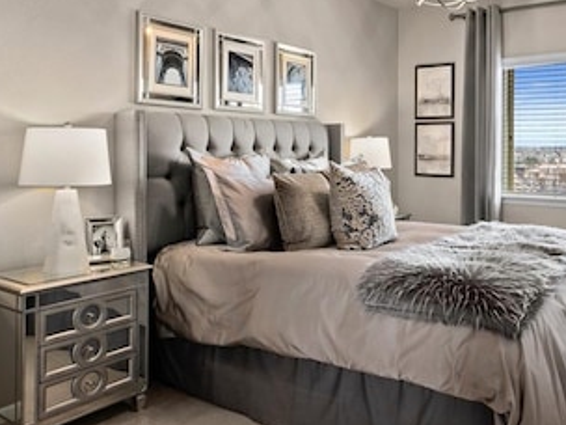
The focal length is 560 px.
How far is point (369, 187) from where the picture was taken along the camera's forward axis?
9.71 feet

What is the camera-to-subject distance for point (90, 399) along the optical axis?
9.09 feet

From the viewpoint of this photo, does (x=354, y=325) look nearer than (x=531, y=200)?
Yes

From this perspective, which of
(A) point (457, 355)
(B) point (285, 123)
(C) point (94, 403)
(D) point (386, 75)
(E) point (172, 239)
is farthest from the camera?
(D) point (386, 75)

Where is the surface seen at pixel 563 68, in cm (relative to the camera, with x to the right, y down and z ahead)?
(234, -120, 429)

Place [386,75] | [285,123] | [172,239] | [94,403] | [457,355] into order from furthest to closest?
[386,75] > [285,123] > [172,239] > [94,403] > [457,355]

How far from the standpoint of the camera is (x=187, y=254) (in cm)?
305

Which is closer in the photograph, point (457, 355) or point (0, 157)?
point (457, 355)

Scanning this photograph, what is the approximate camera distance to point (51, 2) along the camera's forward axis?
295 centimetres

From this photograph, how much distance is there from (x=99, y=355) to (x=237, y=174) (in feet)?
3.48

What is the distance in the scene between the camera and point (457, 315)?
1.99m

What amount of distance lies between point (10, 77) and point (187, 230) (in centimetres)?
116

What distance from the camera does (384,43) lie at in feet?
16.6

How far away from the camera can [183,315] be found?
9.76 ft

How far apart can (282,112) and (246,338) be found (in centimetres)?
197

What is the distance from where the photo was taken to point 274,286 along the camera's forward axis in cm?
261

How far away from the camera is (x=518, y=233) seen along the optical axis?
285 cm

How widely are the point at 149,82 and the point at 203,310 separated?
1354 mm

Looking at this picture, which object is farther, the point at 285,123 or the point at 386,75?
the point at 386,75

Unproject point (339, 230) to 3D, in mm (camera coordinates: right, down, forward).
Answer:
(296, 84, 2863)

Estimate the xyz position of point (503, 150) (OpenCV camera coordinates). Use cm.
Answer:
(194, -54, 469)

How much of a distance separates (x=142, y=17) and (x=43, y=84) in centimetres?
67

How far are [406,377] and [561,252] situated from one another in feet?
3.37
